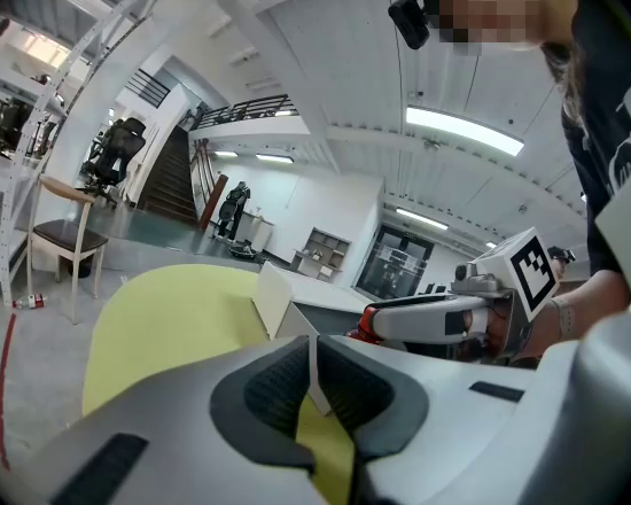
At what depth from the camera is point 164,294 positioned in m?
0.208

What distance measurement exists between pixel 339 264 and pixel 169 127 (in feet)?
13.140

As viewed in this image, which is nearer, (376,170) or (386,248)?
(376,170)

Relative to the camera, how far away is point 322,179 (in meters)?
3.841

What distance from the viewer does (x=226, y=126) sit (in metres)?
3.717

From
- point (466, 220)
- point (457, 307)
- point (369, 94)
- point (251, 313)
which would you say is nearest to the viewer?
point (457, 307)

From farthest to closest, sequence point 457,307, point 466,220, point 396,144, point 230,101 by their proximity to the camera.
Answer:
point 230,101
point 466,220
point 396,144
point 457,307

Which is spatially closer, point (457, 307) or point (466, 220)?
point (457, 307)

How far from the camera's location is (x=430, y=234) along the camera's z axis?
4.750 meters

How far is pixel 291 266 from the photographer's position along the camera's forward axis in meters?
3.504

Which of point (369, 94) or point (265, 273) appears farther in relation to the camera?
point (369, 94)

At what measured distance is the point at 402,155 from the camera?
2496 mm

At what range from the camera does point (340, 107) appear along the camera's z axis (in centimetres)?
204.8

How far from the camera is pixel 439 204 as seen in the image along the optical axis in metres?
3.289

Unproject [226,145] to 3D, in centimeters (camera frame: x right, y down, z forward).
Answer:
(-271.3, -330.9, 446.7)

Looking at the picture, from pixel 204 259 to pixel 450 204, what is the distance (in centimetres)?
446.0

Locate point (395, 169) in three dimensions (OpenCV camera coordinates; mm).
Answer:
(1515, -1578, 2949)

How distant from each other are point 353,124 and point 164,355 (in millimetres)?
3108

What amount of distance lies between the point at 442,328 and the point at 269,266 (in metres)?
0.274

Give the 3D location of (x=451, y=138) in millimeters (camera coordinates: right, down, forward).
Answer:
(1755, -1467, 1662)

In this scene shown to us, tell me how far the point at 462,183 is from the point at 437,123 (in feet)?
5.416

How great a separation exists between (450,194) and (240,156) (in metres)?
5.843

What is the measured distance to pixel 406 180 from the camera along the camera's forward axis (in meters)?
3.116
